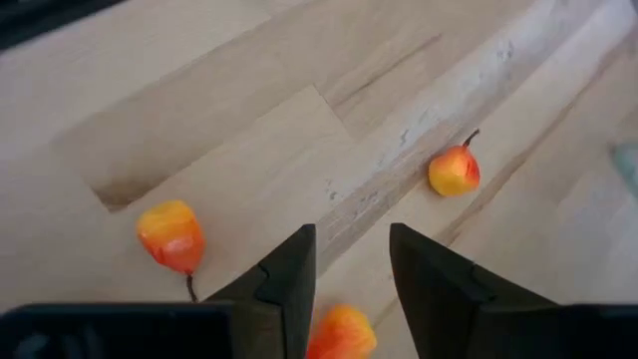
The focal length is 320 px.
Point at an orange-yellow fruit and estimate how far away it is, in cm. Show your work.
Pixel: (169, 232)
Edge pixels: (153, 207), (196, 267)
Size in pixels = √((196 − 153)² + (267 − 207)²) = 74 px
Real size ≈ 3.5 cm
Distance from the camera = focal length × real size ÷ size in pixels = 320 × 3.5 ÷ 74 = 15.1 cm
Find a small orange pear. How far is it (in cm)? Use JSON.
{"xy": [453, 170], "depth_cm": 19.6}
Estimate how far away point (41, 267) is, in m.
0.141
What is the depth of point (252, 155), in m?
0.179
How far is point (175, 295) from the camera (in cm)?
15.8
